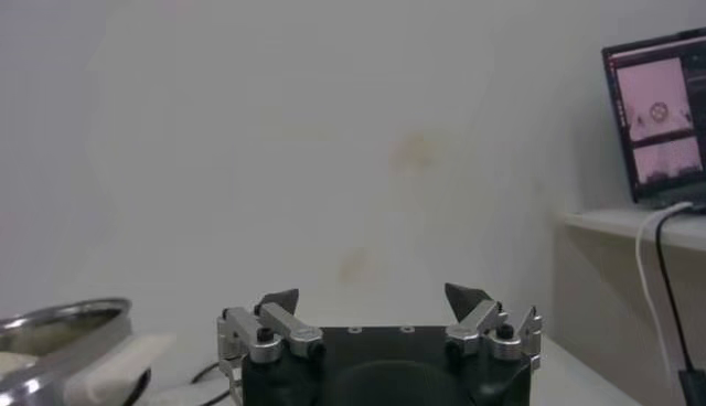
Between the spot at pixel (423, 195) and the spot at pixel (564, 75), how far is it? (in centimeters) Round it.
~34cm.
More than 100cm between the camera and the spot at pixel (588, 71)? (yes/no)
No.
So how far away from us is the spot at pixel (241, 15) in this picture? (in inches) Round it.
~24in.
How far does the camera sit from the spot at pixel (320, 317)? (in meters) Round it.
~0.65m.
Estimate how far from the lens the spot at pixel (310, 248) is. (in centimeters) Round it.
~64cm.
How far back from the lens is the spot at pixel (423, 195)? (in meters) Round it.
~0.65m.
